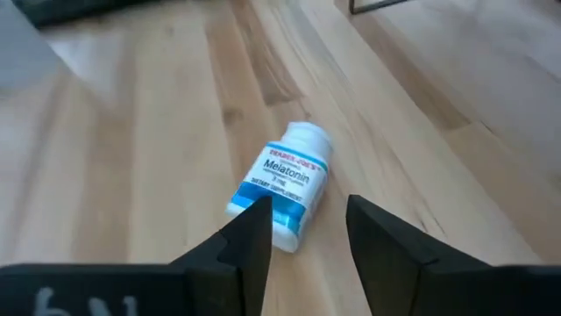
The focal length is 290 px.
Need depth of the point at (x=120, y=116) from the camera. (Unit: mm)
Approx. 302 mm.
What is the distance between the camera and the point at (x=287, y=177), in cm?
Approx. 18.5 cm.
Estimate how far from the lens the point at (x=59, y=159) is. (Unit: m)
Approx. 0.275 m.
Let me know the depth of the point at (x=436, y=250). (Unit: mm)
Approx. 64 mm.
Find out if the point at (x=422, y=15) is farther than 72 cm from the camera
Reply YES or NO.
NO.
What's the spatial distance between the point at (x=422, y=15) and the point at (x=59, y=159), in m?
Approx. 0.437 m.
